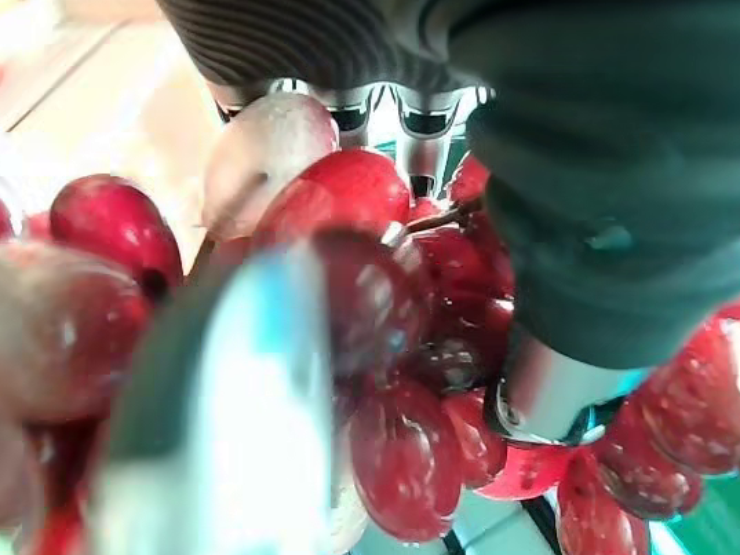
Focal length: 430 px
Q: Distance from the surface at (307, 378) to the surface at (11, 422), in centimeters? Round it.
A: Around 4 cm, point to point.
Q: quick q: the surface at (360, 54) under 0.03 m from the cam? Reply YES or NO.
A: NO
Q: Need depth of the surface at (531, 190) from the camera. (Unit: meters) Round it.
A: 0.06 m from the camera.
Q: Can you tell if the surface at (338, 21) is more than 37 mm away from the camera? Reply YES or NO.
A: YES
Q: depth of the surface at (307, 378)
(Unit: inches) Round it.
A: Maybe 3 in.
